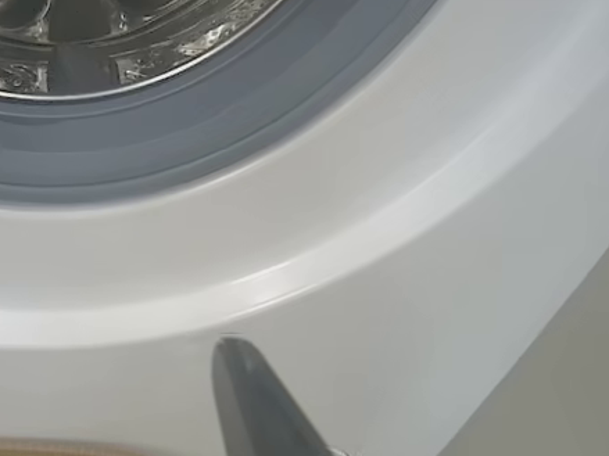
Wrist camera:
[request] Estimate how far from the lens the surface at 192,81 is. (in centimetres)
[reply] 30.1 cm
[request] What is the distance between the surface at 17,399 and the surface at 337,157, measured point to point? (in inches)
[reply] 8.2 in
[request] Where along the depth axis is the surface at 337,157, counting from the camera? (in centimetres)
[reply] 32.0 cm
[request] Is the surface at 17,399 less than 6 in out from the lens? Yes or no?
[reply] no
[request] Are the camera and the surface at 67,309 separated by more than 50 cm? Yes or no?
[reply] no
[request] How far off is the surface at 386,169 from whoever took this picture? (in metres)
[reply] 0.329 m
